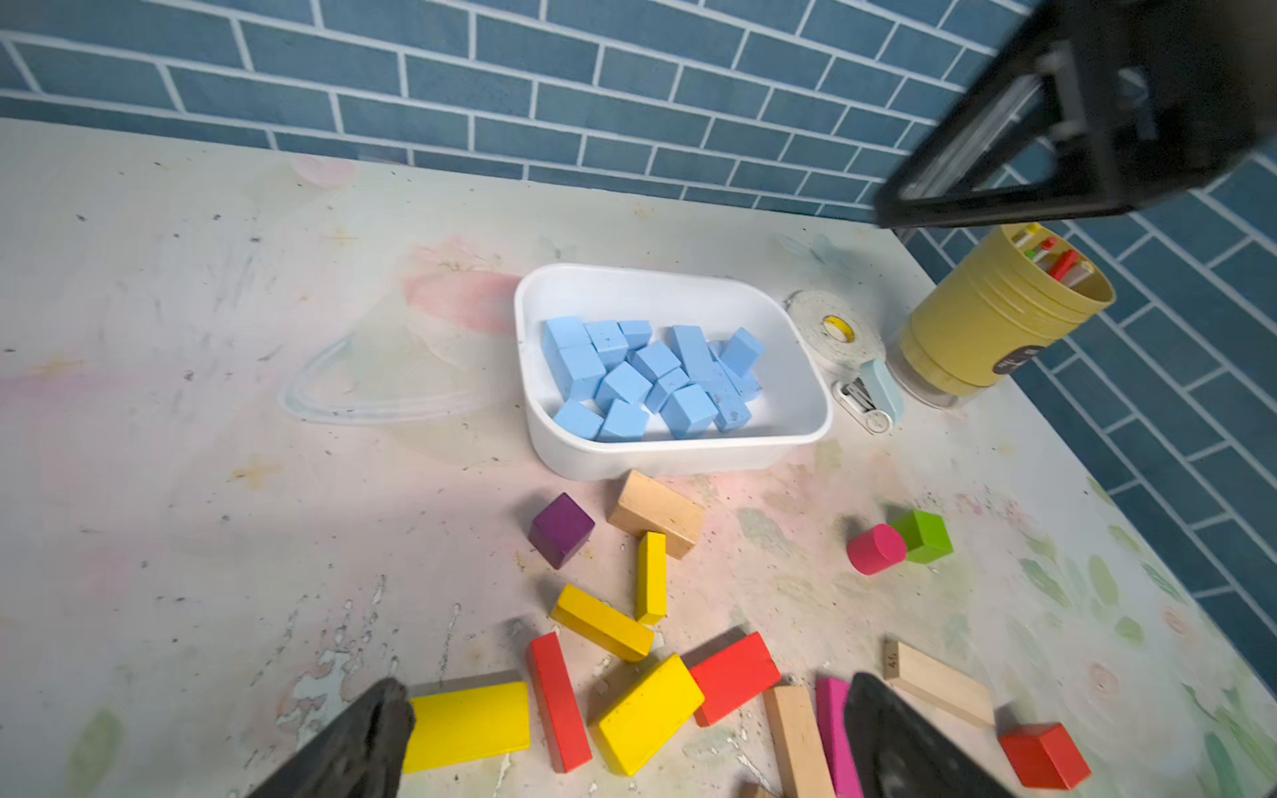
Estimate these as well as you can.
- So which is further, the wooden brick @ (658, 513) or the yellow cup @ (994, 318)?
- The yellow cup.
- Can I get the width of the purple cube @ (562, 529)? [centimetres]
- 3.6 cm.
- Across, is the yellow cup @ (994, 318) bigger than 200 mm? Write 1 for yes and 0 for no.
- 0
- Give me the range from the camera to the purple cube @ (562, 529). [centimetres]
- 27.7 cm.
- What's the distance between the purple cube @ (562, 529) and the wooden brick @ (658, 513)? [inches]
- 2.6 in.
